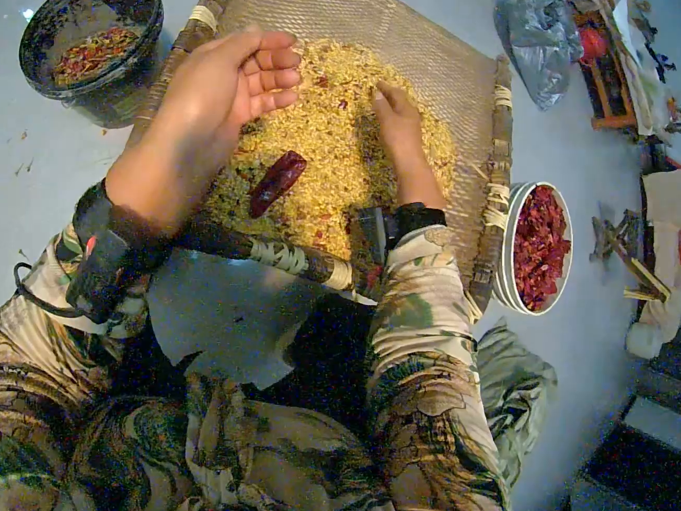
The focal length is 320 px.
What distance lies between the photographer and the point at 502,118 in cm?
52.9

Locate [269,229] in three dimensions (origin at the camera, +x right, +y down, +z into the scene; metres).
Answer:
(-0.097, -0.036, 0.433)

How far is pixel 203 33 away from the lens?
293 millimetres

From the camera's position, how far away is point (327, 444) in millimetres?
225

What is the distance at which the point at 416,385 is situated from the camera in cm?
26.7

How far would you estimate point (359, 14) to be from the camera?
1.506 ft

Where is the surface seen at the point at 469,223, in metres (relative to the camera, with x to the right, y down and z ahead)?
(0.224, -0.054, 0.522)

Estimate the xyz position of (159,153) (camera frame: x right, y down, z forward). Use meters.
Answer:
(-0.104, -0.062, 0.161)

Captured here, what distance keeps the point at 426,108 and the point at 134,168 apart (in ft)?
1.702

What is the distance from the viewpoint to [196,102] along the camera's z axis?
16.7cm

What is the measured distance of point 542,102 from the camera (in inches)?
41.12

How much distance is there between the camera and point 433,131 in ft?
1.702

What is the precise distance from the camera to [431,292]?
32.0 cm

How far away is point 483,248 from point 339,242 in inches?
9.64
